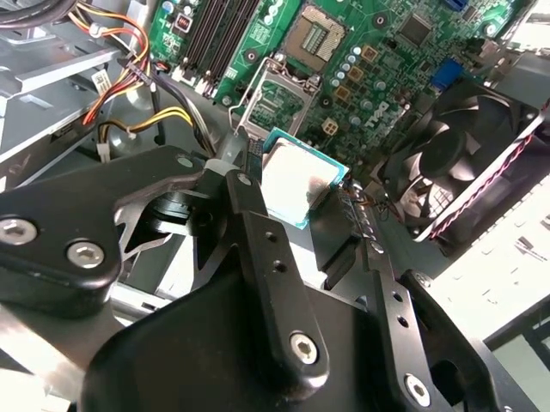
> Planning a pinch grasp: is the square grey-centred socket @ [314, 37] narrower than the 20 millimetres finger gap? Return a boolean.
false
> Can you tell me which is farther away, the square grey-centred socket @ [314, 37] or the black fan @ [456, 164]?
the square grey-centred socket
> Give me the range from the camera to the cpu @ [296, 184]. A rough figure will do. Write numbers in words.
one hundred fifty millimetres
